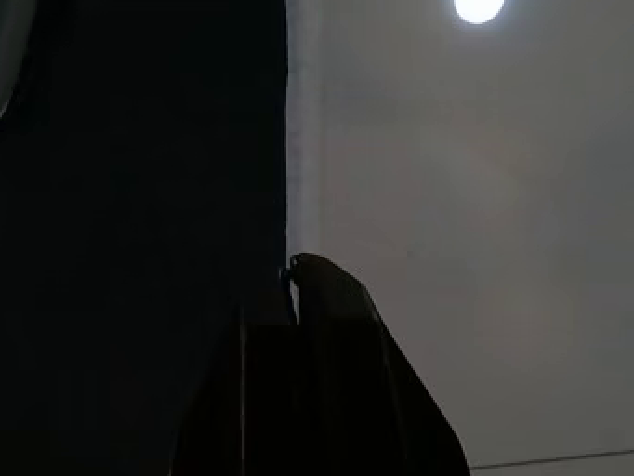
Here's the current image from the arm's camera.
Query: What's the camera depth reading for the point at x=382, y=346 (inches)? A rough figure will do. Just the number.
Result: 3
Query: Estimate the camera's range to the point at x=395, y=385. I need it in inches. A rough figure will do. Just the number.
Result: 3
Query: I'd like to know how much farther the point at x=298, y=201 is than the point at x=348, y=302 from where the camera is. I need it in inches. A rough figure will do. Just the number.
Result: 23
Query: Camera-to-point at x=317, y=326 range (inches)? A rough figure will do. Just the number.
Result: 3
